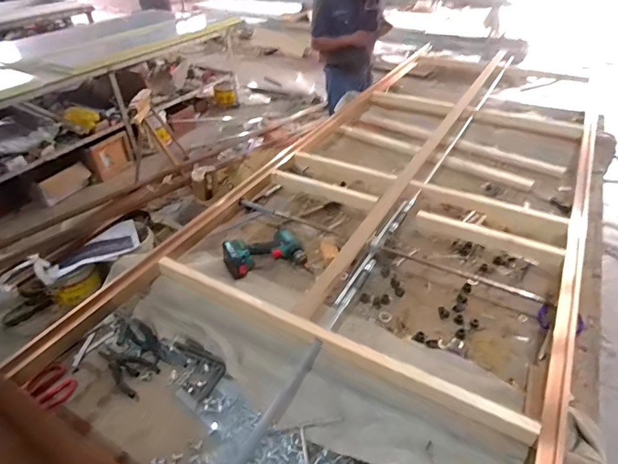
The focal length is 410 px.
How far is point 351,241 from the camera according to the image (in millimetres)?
1163

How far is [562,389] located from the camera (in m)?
0.78

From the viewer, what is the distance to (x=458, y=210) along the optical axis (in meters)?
1.50

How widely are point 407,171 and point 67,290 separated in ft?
6.42

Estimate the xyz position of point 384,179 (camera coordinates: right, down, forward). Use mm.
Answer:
(304, -210, 1656)

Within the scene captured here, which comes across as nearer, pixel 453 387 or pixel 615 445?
pixel 453 387

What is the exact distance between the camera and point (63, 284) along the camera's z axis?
2249mm

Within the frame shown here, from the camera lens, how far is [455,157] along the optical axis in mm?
1826

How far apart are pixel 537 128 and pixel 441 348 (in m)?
1.41

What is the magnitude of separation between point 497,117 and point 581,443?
5.343ft

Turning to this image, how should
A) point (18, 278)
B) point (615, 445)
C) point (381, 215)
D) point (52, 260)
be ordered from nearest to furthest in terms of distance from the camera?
point (381, 215) → point (615, 445) → point (18, 278) → point (52, 260)

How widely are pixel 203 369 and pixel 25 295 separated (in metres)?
1.98

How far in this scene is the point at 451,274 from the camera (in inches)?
48.43

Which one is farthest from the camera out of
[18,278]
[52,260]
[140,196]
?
[140,196]

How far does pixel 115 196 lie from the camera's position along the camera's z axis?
2556mm

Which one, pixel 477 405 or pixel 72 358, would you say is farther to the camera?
pixel 72 358

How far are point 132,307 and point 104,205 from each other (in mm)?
1634

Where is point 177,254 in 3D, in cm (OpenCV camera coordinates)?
(-39.1, 6.8, 121.8)

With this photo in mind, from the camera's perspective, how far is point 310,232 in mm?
1402

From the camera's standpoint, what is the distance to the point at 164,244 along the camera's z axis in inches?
45.89

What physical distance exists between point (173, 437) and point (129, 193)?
2.03m

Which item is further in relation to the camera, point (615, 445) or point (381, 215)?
point (615, 445)

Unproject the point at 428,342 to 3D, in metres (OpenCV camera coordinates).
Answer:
(0.300, 0.277, 1.034)
